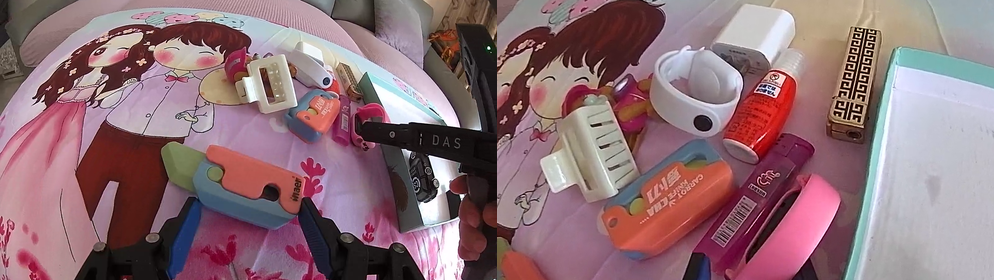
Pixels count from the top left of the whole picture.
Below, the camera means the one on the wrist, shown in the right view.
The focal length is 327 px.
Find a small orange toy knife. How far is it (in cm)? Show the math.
Pixel: (666, 205)
Edge pixels: (612, 245), (723, 159)
Size in pixels = √((723 - 612)² + (245 - 159)²) = 140 px
True size ≈ 7.0 cm
Depth = focal length · true size / size in pixels = 327 · 7.0 / 140 = 16.4 cm
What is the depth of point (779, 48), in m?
0.191
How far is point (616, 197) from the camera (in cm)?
16.4
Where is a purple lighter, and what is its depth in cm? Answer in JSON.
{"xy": [756, 205], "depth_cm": 15.6}
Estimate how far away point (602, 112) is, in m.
0.168
